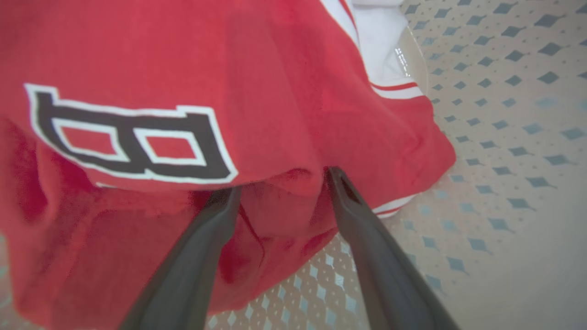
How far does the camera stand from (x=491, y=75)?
0.115 meters

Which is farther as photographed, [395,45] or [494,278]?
[395,45]

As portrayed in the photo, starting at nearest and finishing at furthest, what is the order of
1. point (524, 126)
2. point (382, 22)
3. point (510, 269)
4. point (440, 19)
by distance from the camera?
point (510, 269) < point (524, 126) < point (440, 19) < point (382, 22)

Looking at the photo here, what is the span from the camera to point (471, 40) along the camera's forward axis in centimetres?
12.1

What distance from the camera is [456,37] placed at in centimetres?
12.7

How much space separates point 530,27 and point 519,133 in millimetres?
49

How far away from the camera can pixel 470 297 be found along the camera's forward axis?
3.08 inches

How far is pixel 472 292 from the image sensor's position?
3.09 inches

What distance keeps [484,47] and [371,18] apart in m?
0.070

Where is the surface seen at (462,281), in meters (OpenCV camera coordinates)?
(0.065, 0.048, 0.083)

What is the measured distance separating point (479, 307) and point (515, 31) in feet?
0.406

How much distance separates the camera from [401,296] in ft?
0.173

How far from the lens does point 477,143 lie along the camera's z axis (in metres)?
0.110

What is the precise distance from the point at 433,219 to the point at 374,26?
12.7 cm

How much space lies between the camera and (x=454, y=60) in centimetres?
13.2

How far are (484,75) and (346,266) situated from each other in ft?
0.420

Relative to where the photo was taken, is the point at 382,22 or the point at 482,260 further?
the point at 382,22

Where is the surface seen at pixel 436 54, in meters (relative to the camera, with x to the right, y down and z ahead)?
(0.092, -0.066, 0.142)

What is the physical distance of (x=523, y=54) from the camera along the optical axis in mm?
100

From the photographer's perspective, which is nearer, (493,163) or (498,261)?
(498,261)

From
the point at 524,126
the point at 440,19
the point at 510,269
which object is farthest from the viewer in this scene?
the point at 440,19

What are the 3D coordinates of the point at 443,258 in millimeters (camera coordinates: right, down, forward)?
(63, 43, 93)
